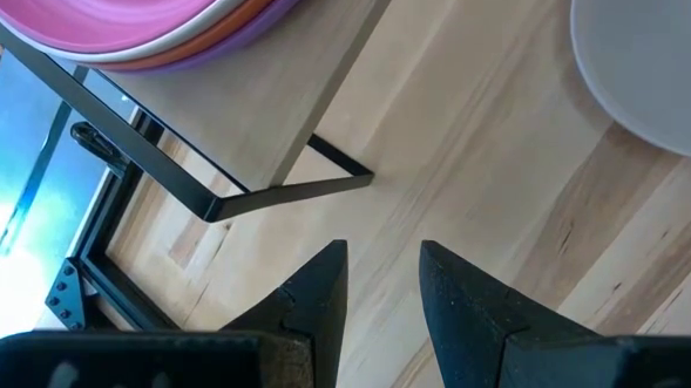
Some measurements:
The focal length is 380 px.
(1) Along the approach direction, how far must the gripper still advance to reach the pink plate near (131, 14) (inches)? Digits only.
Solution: 2.1
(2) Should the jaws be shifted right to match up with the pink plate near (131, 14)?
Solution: no
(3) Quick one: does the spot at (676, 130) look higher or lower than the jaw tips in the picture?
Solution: higher
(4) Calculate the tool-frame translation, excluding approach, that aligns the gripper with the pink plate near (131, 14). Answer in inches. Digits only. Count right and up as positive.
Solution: -3.6, 2.7
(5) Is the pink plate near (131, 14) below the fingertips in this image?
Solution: no
